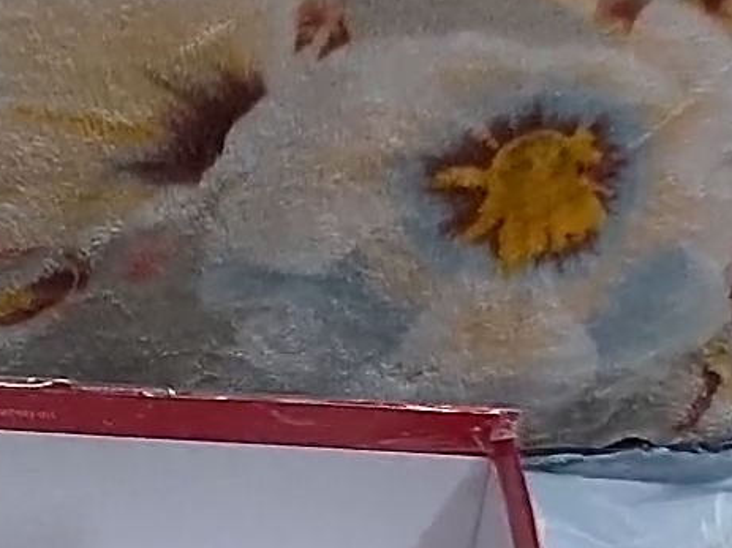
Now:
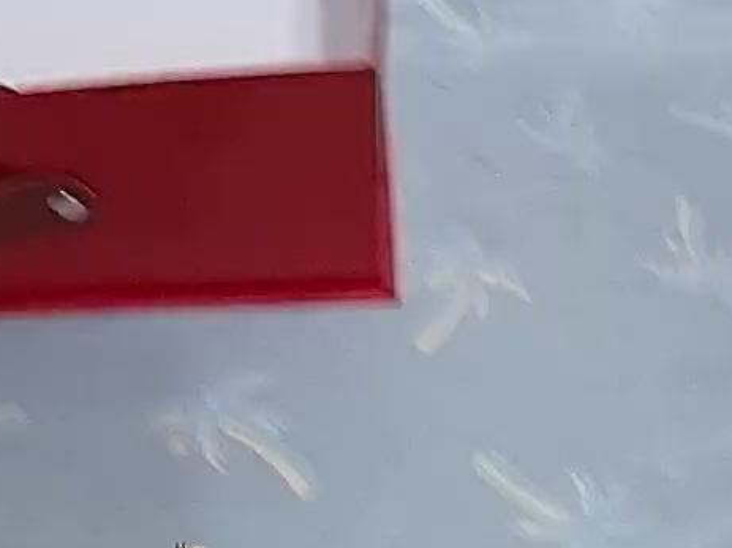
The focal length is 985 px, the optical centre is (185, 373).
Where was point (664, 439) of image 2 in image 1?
out of view
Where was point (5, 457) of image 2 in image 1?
out of view
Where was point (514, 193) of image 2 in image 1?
out of view
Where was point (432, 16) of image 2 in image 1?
out of view
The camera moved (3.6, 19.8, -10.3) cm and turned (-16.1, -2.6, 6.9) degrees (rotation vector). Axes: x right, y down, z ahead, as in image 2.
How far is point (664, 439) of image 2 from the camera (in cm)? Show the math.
Match in image 1: out of view, so can't triangulate
Depth ≈ 25.8 cm
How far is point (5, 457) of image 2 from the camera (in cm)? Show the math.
Match in image 1: out of view, so can't triangulate
Depth ≈ 29.2 cm
